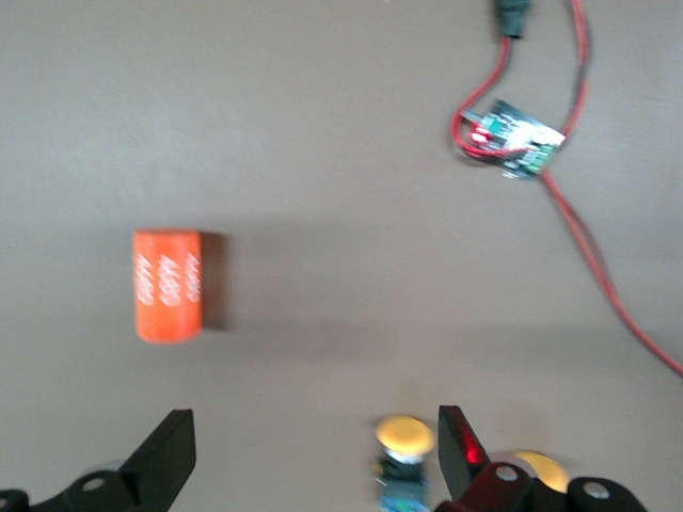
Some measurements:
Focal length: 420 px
<question>Does the orange cylinder at (x=167, y=255) appear to the left or to the right of the yellow button at (x=407, y=436) in the frame? Answer in JSON.</question>
<answer>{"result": "left"}</answer>
<question>Which way along the image's horizontal axis does the orange cylinder at (x=167, y=255) need to go to meet the small circuit board at (x=506, y=128)? Reply with left or right. Answer in JSON.</question>
<answer>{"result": "right"}</answer>
<question>Does pushing the gripper 7 cm ahead make its fingertips overshoot the orange cylinder at (x=167, y=255)? Answer in JSON.</question>
<answer>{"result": false}</answer>
<question>Answer up or down. In the frame, which way is the small circuit board at (x=506, y=128) from the orange cylinder at (x=167, y=255)? Answer in JSON.</question>
<answer>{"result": "up"}</answer>
<question>To reach the small circuit board at (x=506, y=128) in this image, which way should the yellow button at (x=407, y=436) go vertically? Answer in JSON.</question>
<answer>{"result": "up"}</answer>
